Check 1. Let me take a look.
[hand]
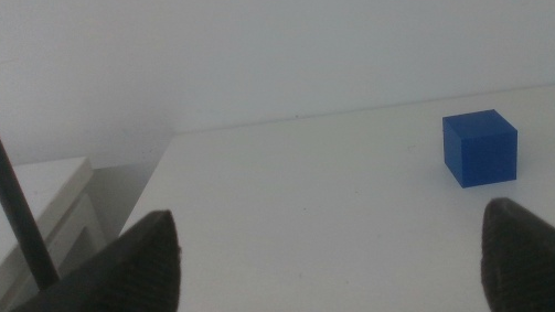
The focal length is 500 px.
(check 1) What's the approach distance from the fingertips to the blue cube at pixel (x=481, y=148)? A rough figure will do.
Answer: Approx. 29 centimeters
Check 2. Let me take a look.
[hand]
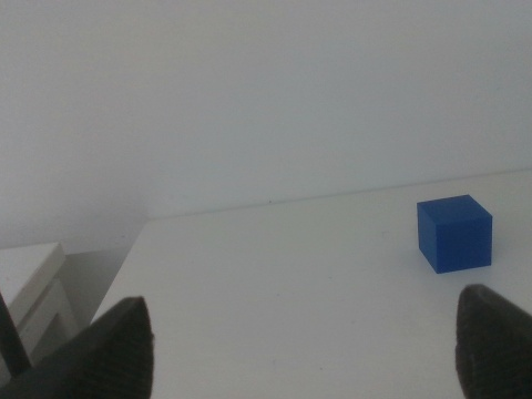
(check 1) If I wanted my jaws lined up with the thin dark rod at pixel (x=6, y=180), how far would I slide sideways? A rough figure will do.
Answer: 24 centimeters left
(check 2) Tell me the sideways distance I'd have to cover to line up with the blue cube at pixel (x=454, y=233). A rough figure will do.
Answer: 13 centimeters right
